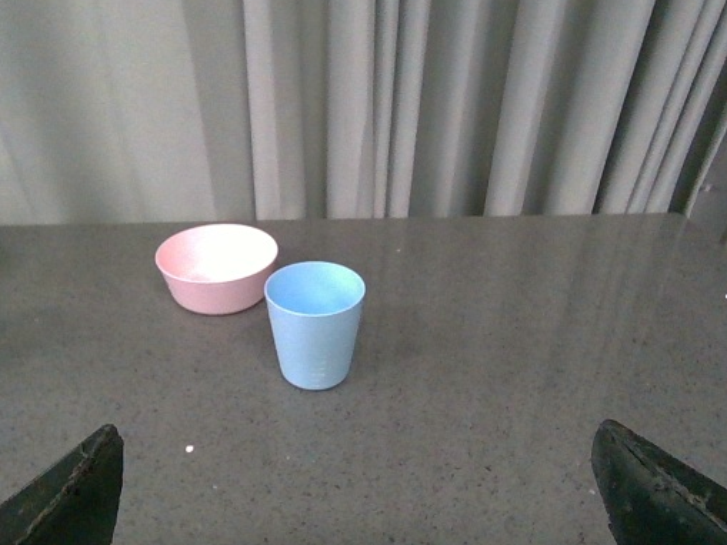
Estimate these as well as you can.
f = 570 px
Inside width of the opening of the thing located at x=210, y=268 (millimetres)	110
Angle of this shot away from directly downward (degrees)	60
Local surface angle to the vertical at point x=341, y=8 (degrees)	4
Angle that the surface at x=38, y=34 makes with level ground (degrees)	87
